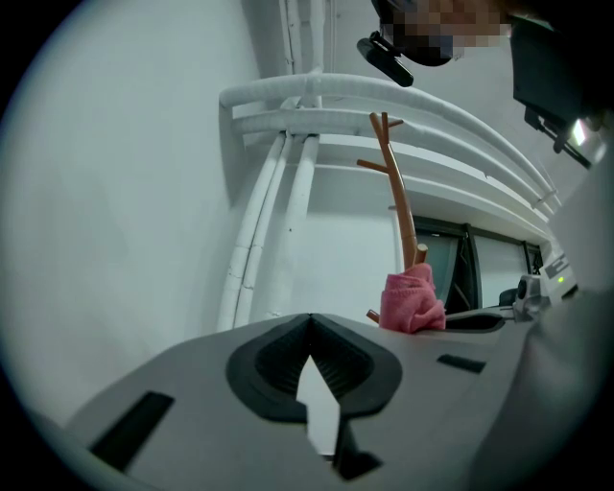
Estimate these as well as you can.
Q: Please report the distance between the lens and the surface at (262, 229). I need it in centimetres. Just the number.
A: 52.1
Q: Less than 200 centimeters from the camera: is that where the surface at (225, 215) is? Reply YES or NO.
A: YES
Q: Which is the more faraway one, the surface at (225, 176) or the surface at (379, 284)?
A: surface at (225, 176)
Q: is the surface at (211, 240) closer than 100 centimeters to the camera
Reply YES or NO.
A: YES
